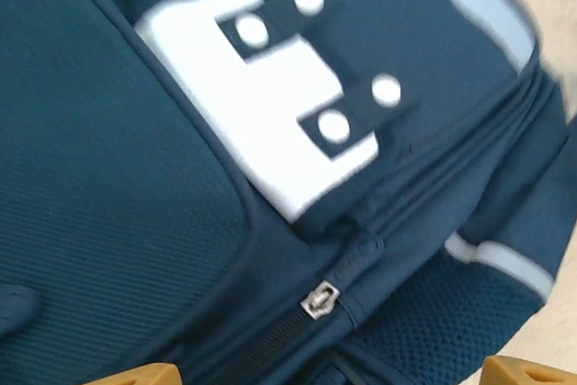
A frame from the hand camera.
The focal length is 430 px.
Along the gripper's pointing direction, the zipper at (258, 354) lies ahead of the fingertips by 1.9 inches.
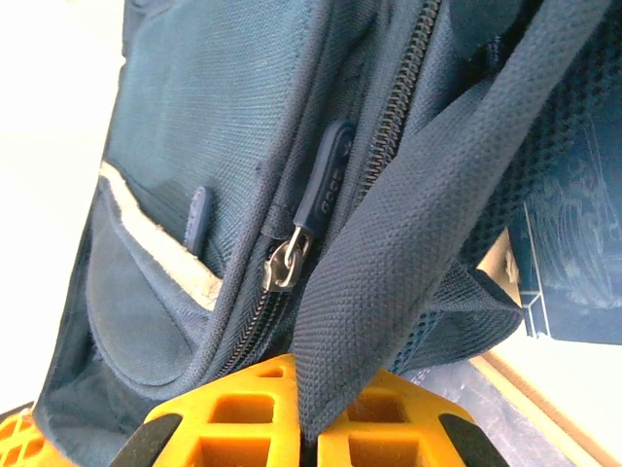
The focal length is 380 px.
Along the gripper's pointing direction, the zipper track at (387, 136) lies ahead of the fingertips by 0.8 inches.
